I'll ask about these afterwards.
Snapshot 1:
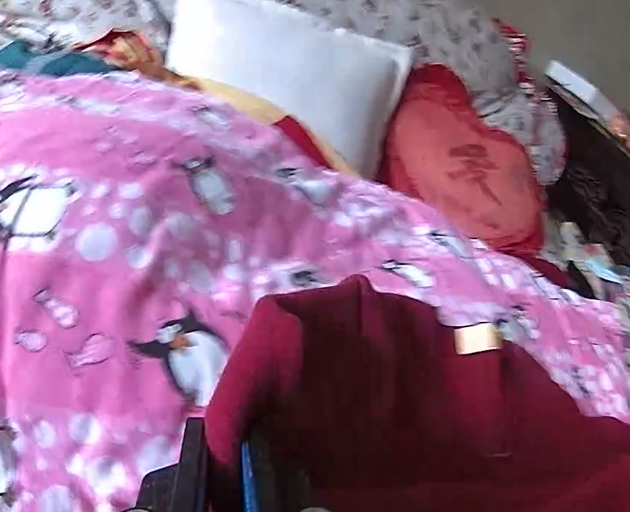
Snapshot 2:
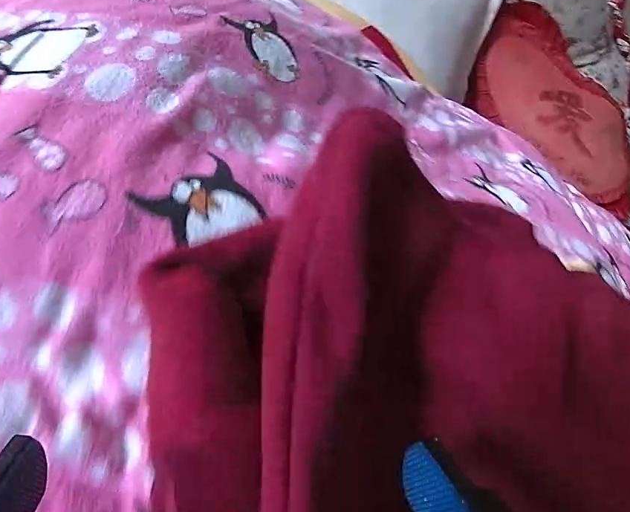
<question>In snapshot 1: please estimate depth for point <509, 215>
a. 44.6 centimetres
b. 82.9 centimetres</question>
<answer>b</answer>
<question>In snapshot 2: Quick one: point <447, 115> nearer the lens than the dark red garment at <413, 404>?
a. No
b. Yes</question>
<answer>a</answer>
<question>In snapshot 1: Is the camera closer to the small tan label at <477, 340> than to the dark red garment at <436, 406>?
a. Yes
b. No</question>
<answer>b</answer>
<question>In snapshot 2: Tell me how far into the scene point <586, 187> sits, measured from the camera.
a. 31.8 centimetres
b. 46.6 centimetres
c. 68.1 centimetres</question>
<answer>c</answer>
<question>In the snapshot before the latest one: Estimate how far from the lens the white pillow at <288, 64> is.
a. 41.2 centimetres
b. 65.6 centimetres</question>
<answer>b</answer>
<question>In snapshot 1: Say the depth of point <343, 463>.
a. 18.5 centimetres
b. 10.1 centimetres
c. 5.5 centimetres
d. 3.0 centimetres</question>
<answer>a</answer>
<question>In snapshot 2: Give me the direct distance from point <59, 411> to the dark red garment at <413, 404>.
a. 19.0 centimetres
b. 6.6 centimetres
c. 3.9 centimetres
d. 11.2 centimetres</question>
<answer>d</answer>
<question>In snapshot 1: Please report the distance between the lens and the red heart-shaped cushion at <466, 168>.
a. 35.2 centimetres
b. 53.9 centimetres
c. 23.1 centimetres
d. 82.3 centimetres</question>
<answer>d</answer>
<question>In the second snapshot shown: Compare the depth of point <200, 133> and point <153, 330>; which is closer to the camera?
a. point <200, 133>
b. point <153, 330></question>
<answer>b</answer>
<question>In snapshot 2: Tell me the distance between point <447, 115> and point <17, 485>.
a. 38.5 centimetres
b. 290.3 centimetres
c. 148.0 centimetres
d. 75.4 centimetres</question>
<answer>a</answer>
